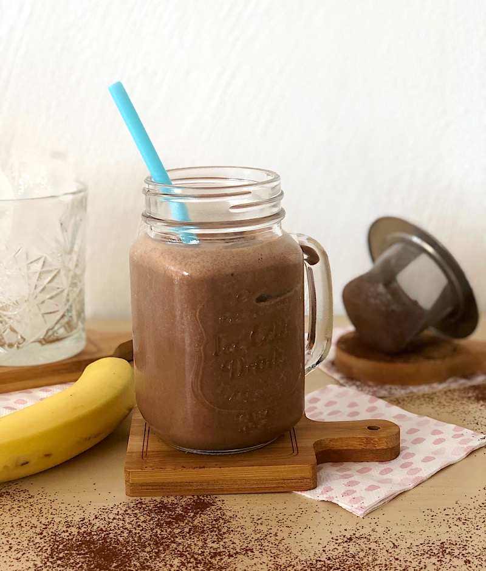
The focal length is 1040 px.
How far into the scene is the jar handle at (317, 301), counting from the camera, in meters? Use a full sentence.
Measured from the camera, the jar handle at (317, 301) is 0.508 meters away.

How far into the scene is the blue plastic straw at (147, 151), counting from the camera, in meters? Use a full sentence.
Measured from the camera, the blue plastic straw at (147, 151) is 0.471 meters away.

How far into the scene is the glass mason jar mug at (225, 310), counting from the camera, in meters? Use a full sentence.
Measured from the camera, the glass mason jar mug at (225, 310) is 0.457 meters away.

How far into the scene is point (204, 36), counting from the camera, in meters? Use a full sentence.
Measured from the camera, point (204, 36) is 0.666 meters away.

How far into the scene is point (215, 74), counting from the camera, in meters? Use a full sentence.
Measured from the camera, point (215, 74) is 0.673 meters away.

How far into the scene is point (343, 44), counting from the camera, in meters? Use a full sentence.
Measured from the camera, point (343, 44) is 0.675 meters away.

